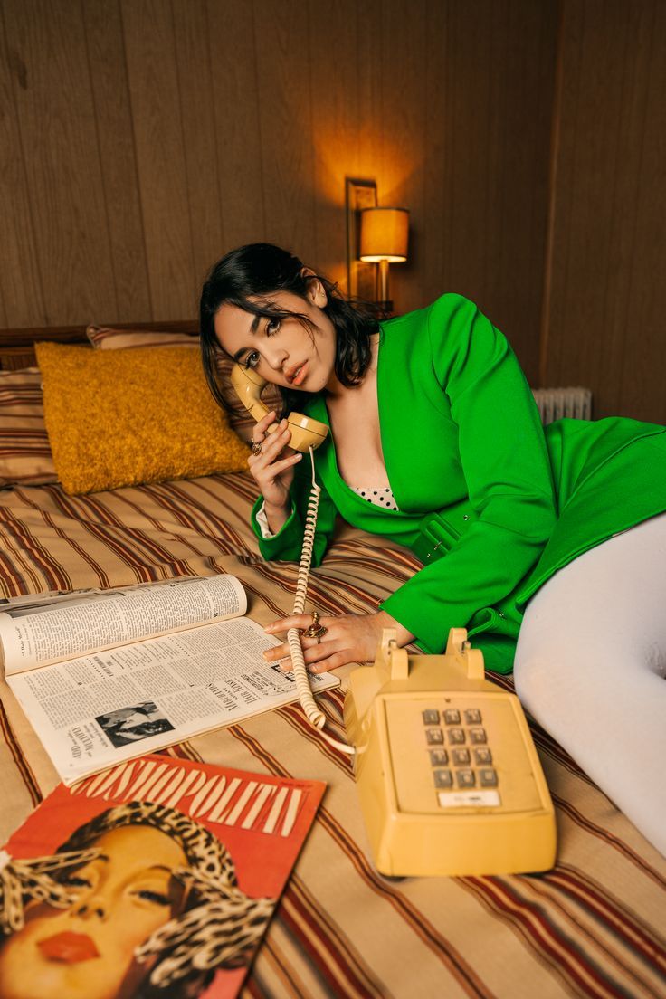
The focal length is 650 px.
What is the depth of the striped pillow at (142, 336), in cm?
213.5
